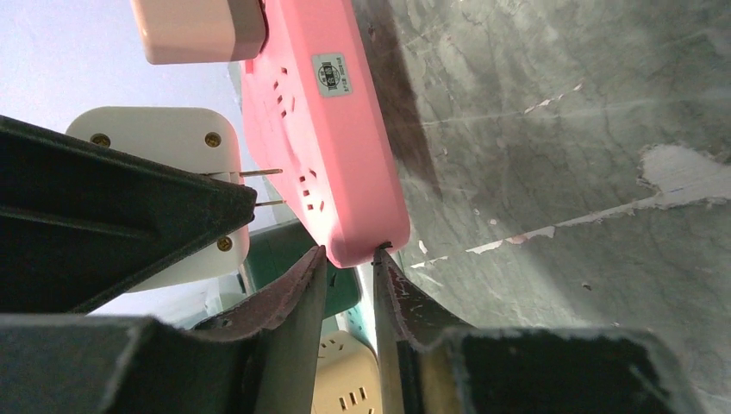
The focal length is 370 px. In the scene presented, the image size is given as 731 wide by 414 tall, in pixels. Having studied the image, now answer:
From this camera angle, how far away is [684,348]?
3.63 inches

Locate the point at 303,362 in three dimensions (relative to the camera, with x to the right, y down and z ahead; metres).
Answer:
(-0.016, 0.040, 0.096)

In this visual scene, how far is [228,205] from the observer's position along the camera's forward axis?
13.5cm

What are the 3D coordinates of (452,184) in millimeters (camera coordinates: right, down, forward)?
(38, -11, 161)

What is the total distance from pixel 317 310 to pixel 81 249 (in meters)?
0.075

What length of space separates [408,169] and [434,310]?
117mm

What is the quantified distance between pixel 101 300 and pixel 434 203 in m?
0.135

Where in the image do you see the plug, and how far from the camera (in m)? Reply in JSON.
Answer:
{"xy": [172, 134], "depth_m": 0.134}

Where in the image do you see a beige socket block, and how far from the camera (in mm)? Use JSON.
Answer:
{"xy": [345, 384], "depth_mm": 222}

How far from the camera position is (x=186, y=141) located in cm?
13.6

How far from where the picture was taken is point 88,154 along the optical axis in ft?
0.358

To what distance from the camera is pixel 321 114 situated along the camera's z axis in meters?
0.137

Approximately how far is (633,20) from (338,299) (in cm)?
18.4

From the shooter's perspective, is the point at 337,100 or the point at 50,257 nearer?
the point at 50,257

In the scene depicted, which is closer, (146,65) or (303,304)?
(303,304)

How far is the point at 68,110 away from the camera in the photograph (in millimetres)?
574

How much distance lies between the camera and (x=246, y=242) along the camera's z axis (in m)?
0.147

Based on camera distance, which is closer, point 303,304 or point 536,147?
point 303,304

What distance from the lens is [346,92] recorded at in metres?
0.140
